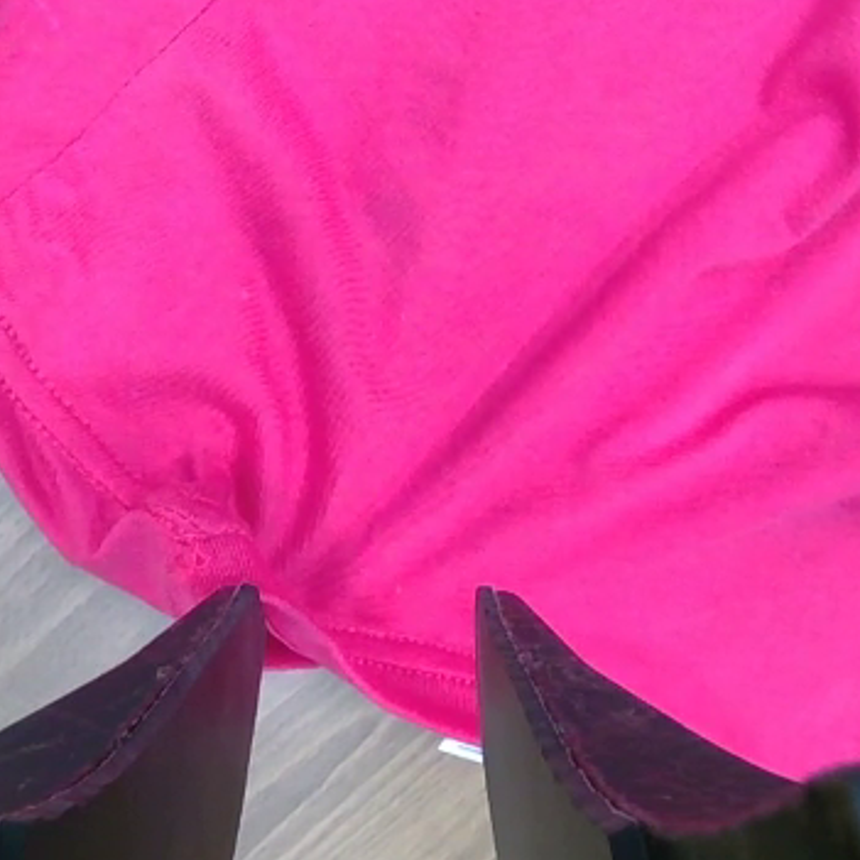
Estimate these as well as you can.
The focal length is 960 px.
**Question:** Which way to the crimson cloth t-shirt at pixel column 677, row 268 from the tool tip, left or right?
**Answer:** right

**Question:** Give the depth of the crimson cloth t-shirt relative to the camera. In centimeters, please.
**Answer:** 23

